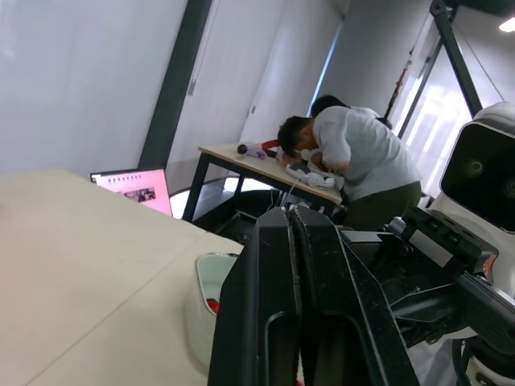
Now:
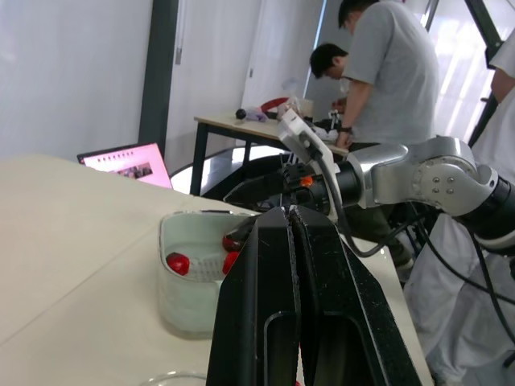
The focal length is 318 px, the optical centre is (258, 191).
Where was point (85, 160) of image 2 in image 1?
[97, 179]
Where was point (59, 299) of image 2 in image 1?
[94, 325]
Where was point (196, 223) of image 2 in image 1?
[222, 264]
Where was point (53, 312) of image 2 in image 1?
[90, 338]
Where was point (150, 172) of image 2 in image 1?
[153, 196]
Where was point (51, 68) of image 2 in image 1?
[78, 88]
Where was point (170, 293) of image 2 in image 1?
[208, 333]
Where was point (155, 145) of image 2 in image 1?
[162, 170]
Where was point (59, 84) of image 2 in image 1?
[82, 103]
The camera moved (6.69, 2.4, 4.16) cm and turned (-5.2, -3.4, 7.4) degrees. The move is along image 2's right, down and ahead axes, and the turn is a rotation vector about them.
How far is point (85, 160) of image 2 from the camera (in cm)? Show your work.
Same point in image 1: (97, 179)
Lens distortion: small
Corrected for the turn = (97, 179) rotated by (5.2, 3.4, -7.4) degrees = (117, 170)
Parallax in x = 117 - 85 = 32 px
Pixels from centre = 117 - 258 = -141 px
Depth = (focal length * move right - pixels from centre * move ahead) / parallax = (318 * 6.69 - (-141) * 4.16) / 32 = (2127.42 - (-586.56)) / 32 = 2713.98 / 32 = 84.8 cm
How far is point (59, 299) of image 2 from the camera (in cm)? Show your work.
Same point in image 1: (94, 325)
Lens distortion: small
Corrected for the turn = (94, 325) rotated by (5.2, 3.4, -7.4) degrees = (138, 307)
Parallax in x = 138 - 59 = 79 px
Pixels from centre = 138 - 258 = -120 px
Depth = (focal length * move right - pixels from centre * move ahead) / parallax = (318 * 6.69 - (-120) * 4.16) / 79 = (2127.42 - (-499.2)) / 79 = 2626.62 / 79 = 33.2 cm
